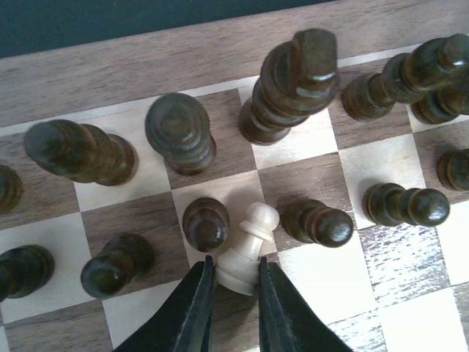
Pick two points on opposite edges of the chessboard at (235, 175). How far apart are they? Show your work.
Physical span ≈ 14.8 cm
Edge pixels: (19, 175), (436, 175)
Span in the image = 436 - 19 = 417 px
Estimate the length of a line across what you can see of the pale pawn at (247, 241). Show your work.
Physical span ≈ 2.8 cm
Edge pixels: (232, 289), (260, 202)
Span in the image = √((260 - 232)² + (289 - 202)²) = 91 px
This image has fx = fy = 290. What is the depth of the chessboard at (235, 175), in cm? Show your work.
Distance = focal length × physical span / span in the image = 290 × 14.8 / 417 = 10.3 cm
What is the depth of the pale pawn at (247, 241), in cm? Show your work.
Distance = focal length × physical span / span in the image = 290 × 2.8 / 91 = 8.9 cm
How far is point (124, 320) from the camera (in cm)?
9.5
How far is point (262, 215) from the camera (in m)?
0.089
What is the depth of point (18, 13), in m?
0.117
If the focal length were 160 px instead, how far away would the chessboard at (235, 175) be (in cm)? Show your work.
Distance = focal length × physical span / span in the image = 160 × 14.8 / 417 = 5.7 cm
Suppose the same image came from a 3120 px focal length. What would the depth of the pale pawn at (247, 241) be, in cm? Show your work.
Distance = focal length × physical span / span in the image = 3120 × 2.8 / 91 = 96.0 cm
